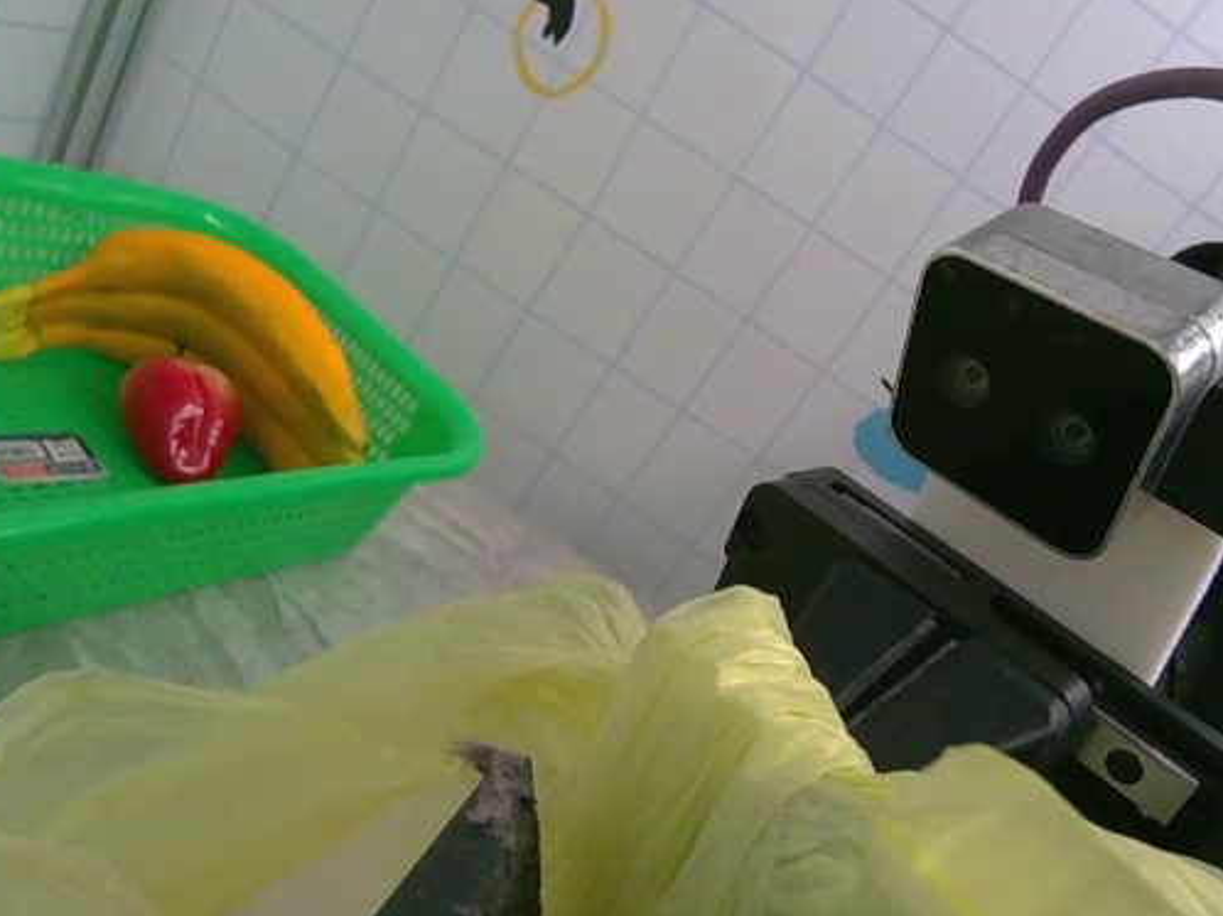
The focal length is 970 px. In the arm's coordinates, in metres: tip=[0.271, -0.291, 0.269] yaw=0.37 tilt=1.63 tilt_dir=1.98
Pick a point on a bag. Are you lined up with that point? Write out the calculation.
Bag: at (885, 890)
Going straight down, the gripper lands at: (646, 802)
Gap right in the picture ≈ 0.006 m
Gap up in the picture ≈ -0.025 m
Picture right, in the arm's axes = (cos(yaw), sin(yaw)) = (cos(0.37), sin(0.37)) = (0.932, 0.362)
Picture up, in the arm's axes = (-sin(yaw), cos(yaw)) = (-0.362, 0.932)
Move = gap right × picture right + gap up × picture up = 0.006 × (0.932, 0.362) + (-0.025) × (-0.362, 0.932) = (0.015, -0.021) m
Goal = tip + move = (0.271, -0.291) + (0.015, -0.021) = (0.286, -0.312) m
Length of the move = √(0.015² + (-0.021)²) = 0.026 m
Lined up (within 0.02 m)? 0.026 ≥ 0.02, so no
